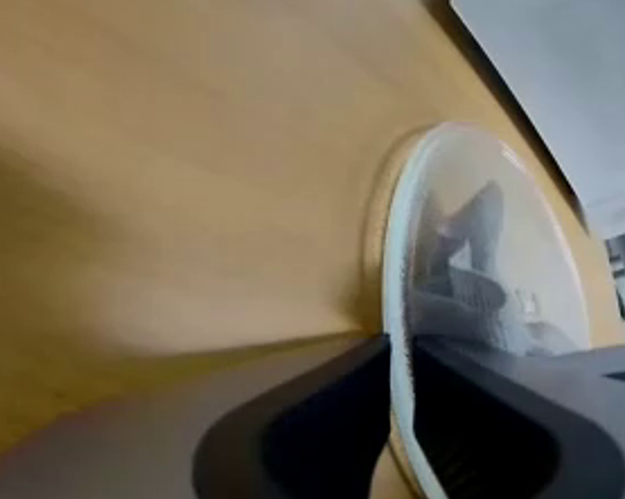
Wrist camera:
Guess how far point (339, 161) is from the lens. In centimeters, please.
around 13.8 cm
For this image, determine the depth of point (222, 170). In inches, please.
around 4.1 in
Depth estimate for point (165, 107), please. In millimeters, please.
around 97 mm
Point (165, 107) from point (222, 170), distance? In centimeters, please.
around 2.6 cm
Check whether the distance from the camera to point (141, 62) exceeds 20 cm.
no
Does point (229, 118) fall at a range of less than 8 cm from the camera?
no
